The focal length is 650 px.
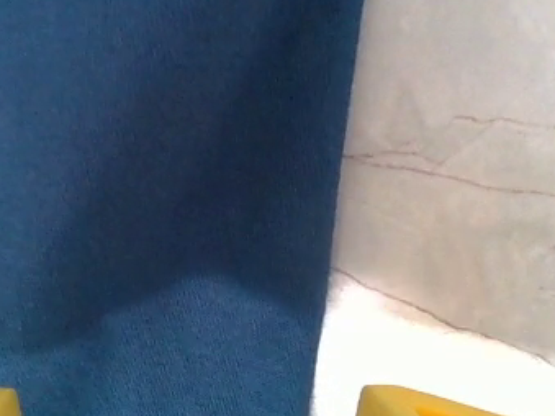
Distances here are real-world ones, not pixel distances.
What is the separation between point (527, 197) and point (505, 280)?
1.4 centimetres

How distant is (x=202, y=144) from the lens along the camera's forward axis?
0.110 m

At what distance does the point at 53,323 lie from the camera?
12.6cm

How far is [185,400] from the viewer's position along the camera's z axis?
126mm

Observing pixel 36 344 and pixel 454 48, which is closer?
pixel 454 48

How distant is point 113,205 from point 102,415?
46 millimetres

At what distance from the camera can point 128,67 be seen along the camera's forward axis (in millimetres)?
107

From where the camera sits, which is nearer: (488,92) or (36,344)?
(488,92)

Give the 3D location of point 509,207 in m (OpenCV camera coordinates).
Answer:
(0.035, 0.000, 0.106)

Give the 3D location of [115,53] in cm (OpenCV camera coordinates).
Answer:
(-2.8, -2.7, 10.7)

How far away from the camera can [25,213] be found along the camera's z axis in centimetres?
11.8

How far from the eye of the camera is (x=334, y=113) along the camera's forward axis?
0.346 ft

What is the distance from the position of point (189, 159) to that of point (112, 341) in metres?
0.041

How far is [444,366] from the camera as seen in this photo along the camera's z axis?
115 millimetres

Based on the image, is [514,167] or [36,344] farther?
[36,344]

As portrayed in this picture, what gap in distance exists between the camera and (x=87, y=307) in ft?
0.404

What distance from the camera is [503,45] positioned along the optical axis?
0.324 feet

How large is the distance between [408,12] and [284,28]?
0.062 feet

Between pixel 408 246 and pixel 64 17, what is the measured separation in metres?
0.070

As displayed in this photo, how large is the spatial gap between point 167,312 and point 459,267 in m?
0.052

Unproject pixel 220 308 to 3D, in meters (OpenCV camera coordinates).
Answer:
(-0.011, 0.018, 0.119)
